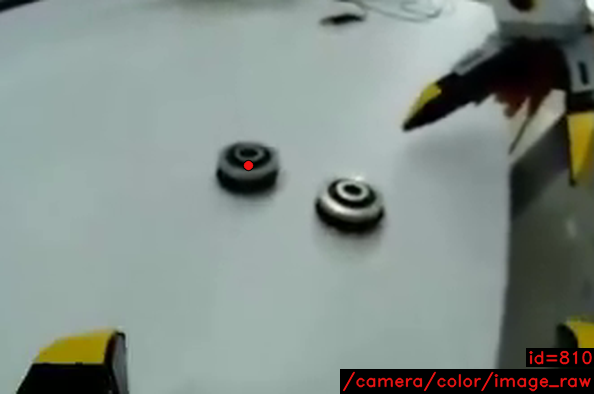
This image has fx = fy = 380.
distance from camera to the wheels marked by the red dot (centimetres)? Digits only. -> 24.5
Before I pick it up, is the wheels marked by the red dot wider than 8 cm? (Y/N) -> N
